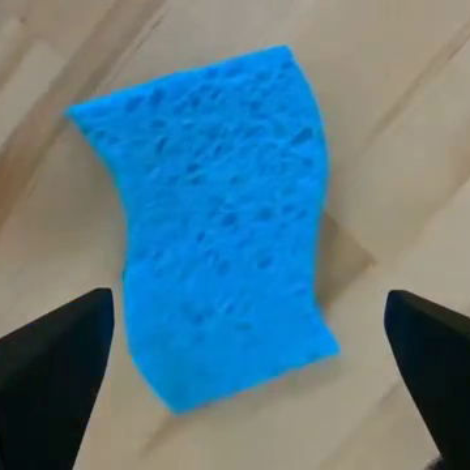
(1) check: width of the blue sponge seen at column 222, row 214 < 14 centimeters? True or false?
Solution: True
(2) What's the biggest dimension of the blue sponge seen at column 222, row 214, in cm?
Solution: 10.7 centimeters
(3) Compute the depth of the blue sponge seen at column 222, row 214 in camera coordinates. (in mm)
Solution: 131 millimeters
